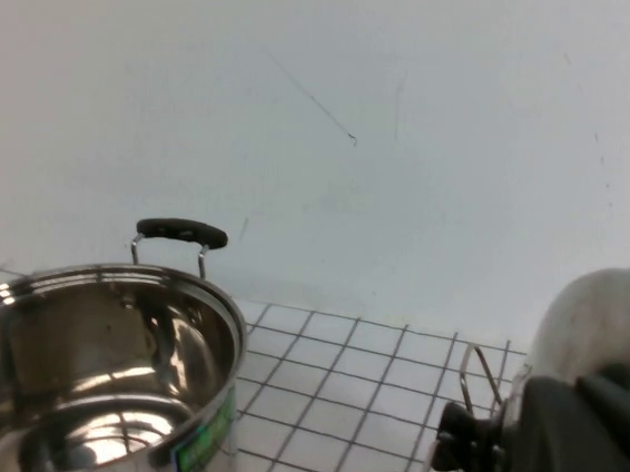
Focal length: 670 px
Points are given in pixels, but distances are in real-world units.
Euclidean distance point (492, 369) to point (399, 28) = 31.7 cm.
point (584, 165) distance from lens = 53.0 cm.
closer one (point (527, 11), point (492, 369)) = Point (527, 11).
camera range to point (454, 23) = 51.4 cm.
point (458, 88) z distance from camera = 53.5 cm.
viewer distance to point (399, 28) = 52.8 cm.
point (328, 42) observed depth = 55.0 cm.
